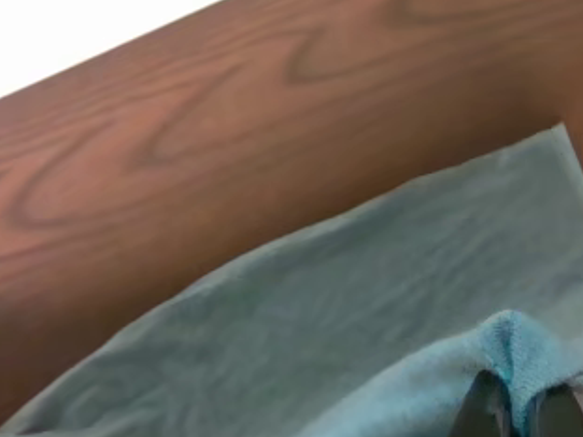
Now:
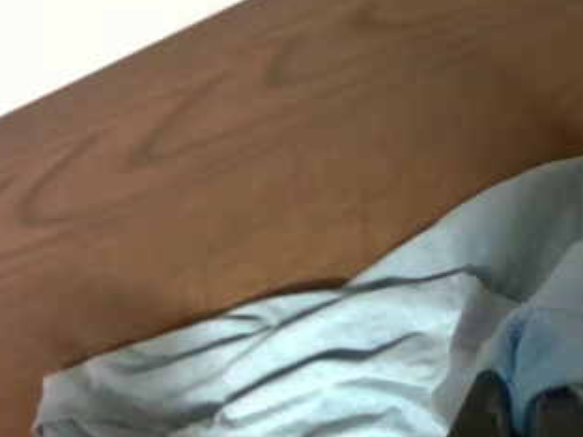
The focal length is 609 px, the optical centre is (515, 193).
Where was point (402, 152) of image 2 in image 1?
[438, 167]
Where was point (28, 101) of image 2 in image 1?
[20, 87]
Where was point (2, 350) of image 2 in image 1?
out of view
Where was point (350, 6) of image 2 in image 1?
out of view
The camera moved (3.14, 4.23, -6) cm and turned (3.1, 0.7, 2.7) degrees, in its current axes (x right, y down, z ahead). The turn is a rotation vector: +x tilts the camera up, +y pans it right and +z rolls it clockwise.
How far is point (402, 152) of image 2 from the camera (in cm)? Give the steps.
In image 1: (438, 167)
Lens distortion: small
Without the rotation = (438, 167) rotated by (-3.1, -0.7, -2.7) degrees = (430, 204)
Disparity in y = 204 - 152 = 52 px
Pixels from centre = 204 - 193 = 11 px
Depth = (focal length × move down - pixels from centre × move ahead) / disparity = (609 × 4.23 - 11 × (-6)) / 52 = (2576.07 - (-66)) / 52 = 2642.07 / 52 = 50.8 cm
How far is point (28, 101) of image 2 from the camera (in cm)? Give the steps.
In image 1: (20, 87)
Lens distortion: too large to triangulate
Depth by eye ≈ 54.8 cm
